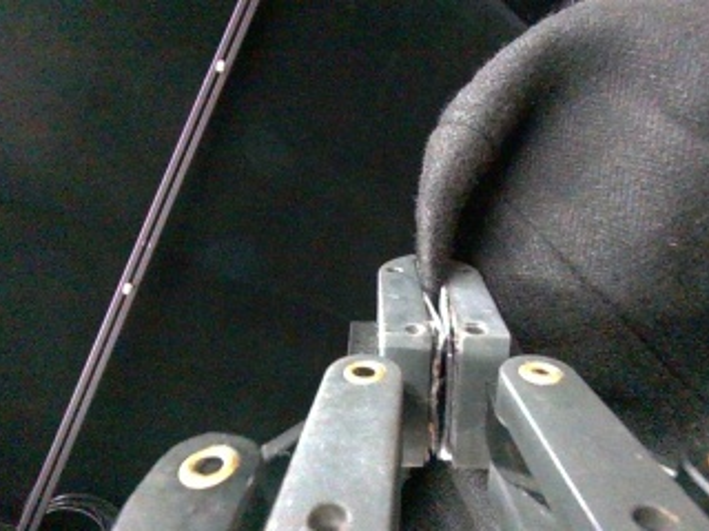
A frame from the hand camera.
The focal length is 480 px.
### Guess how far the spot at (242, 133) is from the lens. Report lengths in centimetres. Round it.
113 centimetres.

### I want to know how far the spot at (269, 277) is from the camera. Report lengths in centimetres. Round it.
123 centimetres.

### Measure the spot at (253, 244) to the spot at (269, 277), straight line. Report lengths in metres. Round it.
0.09 metres.

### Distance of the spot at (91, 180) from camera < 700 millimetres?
No.

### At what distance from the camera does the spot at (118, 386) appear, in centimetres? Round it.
117 centimetres.

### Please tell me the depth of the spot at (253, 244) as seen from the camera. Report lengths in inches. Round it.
47 inches.

